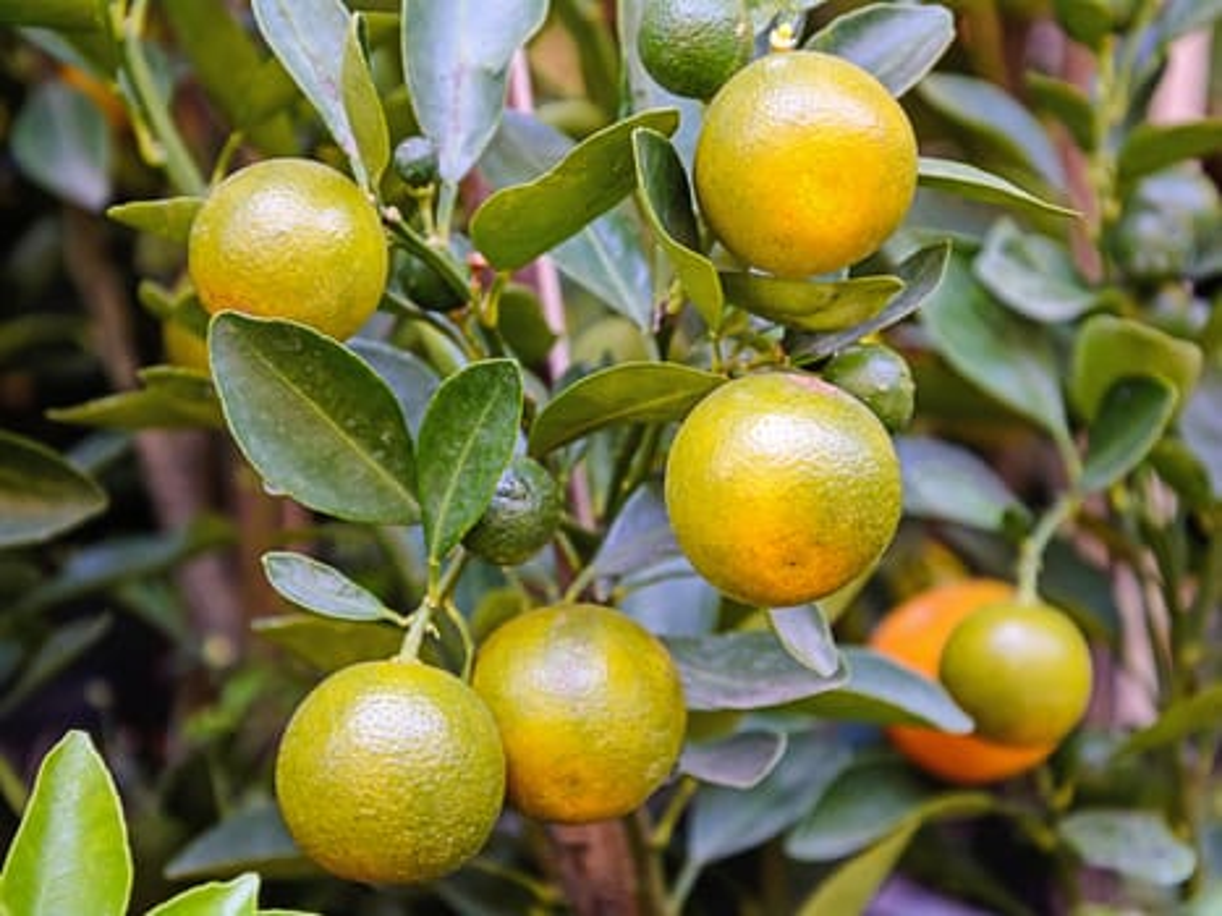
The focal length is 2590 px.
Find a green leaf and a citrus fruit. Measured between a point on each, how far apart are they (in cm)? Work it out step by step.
Green leaf: at (315, 420), depth ≈ 43.5 cm
Citrus fruit: at (781, 488), depth ≈ 40.3 cm
Offset in the image plane ≈ 7.7 cm
Depth offset = 43.5 - 40.3 = 3.2 cm
Distance = sqrt(offset in the image plane^2 + depth offset^2) = sqrt(7.7^2 + 3.2^2) = 8.3 cm
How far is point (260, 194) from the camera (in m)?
0.42
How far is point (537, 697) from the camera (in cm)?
43.2
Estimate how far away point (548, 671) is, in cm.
43.4
